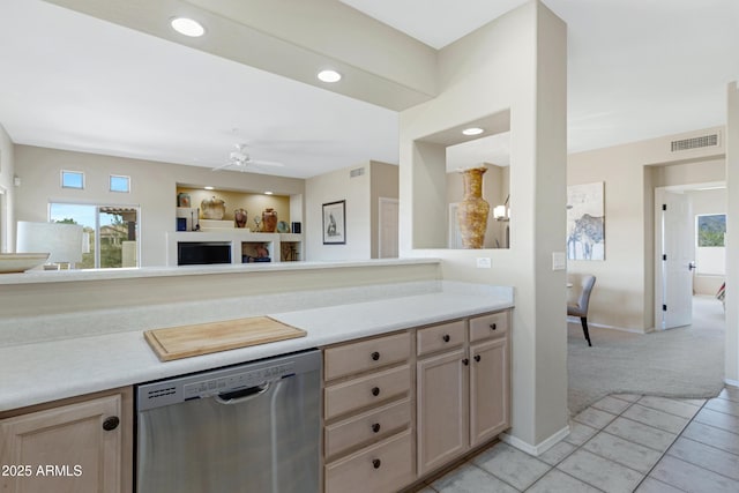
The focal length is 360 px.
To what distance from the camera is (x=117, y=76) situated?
10.5ft

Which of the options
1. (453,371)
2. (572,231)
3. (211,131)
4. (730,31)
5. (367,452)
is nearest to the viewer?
(367,452)

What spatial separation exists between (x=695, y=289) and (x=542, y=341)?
9.36 meters

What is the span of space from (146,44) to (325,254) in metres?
5.42

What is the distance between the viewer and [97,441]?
3.53 feet

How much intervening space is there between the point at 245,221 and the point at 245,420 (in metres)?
7.34

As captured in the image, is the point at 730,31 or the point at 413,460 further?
the point at 730,31

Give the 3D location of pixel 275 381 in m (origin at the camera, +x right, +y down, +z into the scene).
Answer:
(-0.36, 0.52, 1.37)

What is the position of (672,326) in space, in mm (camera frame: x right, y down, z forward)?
(4584, 1205, 5402)

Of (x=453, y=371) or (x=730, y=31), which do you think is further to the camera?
(x=730, y=31)

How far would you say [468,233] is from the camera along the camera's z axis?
2.91 m

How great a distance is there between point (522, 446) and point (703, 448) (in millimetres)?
1137

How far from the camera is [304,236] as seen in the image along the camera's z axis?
8.40 meters

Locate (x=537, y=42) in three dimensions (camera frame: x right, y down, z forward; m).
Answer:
(1.03, -1.25, 2.19)

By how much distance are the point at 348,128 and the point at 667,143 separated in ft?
14.5

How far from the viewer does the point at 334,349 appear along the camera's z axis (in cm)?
154

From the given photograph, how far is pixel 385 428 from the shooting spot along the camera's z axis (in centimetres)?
169

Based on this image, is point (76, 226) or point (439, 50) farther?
point (439, 50)

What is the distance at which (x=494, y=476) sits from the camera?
1996 mm

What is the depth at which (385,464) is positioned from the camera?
1.69 m

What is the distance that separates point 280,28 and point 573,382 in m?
3.67

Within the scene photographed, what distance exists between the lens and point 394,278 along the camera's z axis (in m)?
2.58

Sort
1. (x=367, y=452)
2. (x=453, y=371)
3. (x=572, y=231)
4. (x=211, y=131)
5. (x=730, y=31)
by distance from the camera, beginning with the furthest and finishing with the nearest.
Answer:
(x=572, y=231) > (x=211, y=131) > (x=730, y=31) > (x=453, y=371) > (x=367, y=452)
